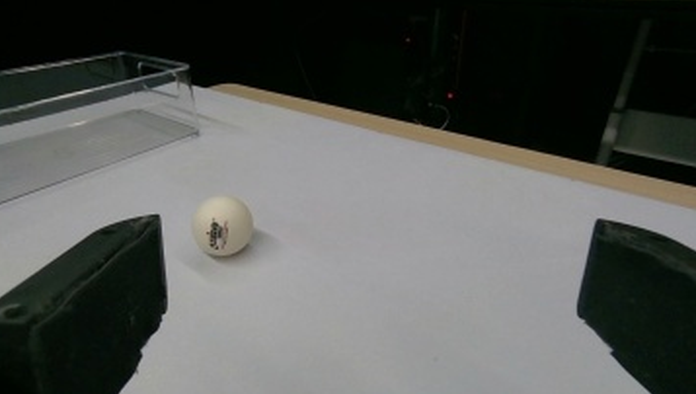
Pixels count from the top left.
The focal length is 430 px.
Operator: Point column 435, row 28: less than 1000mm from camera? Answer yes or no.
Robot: no
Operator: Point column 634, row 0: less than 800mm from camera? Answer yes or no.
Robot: no
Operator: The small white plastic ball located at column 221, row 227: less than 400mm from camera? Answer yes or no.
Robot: yes
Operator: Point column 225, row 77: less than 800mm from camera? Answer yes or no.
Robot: no
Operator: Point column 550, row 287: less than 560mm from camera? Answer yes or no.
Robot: yes
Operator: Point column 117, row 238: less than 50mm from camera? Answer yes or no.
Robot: no
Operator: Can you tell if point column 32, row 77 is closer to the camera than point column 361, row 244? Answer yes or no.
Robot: no
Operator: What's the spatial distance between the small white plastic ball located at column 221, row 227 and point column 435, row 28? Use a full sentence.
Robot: Between the small white plastic ball located at column 221, row 227 and point column 435, row 28, the distance is 1568mm.
